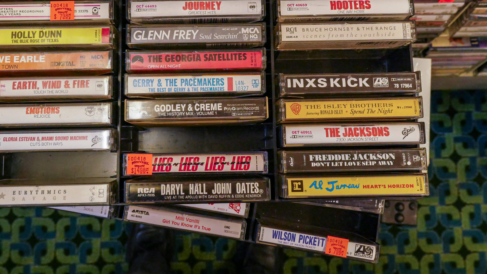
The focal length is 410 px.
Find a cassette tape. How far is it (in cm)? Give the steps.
Pixel: (355, 186)
Edges: (281, 186), (428, 185)
Size in the image = sqrt((428 - 281)^2 + (186 - 185)^2) = 147 px
True size ≈ 10.9 cm
Distance from the camera = focal length * true size / size in the image = 410 * 10.9 / 147 = 30.4 cm
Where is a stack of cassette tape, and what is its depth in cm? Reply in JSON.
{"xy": [44, 82], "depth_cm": 30.7}
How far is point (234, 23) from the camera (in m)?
0.311
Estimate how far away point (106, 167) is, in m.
0.352
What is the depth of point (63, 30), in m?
0.308
